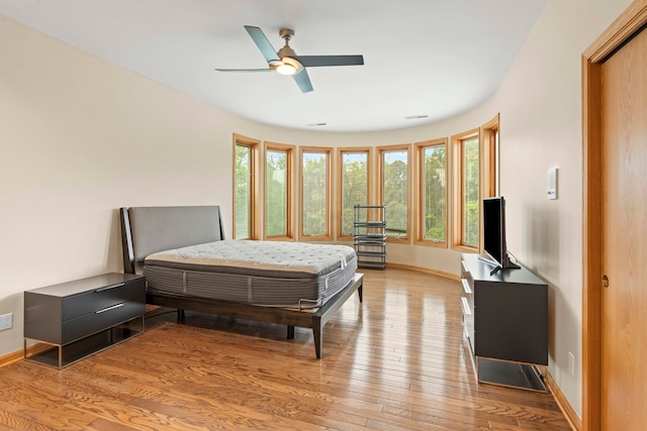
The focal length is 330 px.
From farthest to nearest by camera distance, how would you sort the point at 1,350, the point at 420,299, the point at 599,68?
the point at 420,299 > the point at 1,350 > the point at 599,68

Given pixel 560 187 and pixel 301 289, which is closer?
pixel 560 187

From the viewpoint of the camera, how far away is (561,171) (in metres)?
2.07

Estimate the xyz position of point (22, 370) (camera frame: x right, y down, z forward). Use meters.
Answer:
(-2.28, 1.18, 2.48)

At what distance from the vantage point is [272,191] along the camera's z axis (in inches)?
249

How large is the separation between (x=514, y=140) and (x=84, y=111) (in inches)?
167

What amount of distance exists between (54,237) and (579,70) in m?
4.10

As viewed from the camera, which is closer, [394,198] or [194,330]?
[194,330]

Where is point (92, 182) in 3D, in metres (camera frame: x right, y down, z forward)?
(-2.28, -0.33, 3.22)

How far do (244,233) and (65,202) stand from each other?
9.87 feet

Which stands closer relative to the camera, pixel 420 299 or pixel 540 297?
pixel 540 297

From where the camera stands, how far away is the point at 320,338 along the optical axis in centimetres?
269

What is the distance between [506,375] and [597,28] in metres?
2.26

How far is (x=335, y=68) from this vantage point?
11.4 ft

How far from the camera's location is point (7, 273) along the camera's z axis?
2588mm

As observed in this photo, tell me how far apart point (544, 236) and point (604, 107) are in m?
1.02

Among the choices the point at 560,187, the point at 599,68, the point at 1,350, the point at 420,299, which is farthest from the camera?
the point at 420,299

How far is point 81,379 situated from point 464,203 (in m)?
5.31

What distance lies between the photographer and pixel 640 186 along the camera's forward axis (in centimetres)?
139

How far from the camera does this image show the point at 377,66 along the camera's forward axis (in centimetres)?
343

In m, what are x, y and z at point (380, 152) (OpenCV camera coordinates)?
(1.15, -1.27, 6.60)

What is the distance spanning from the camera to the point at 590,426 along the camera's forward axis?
1.69 m

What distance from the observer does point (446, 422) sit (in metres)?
1.88
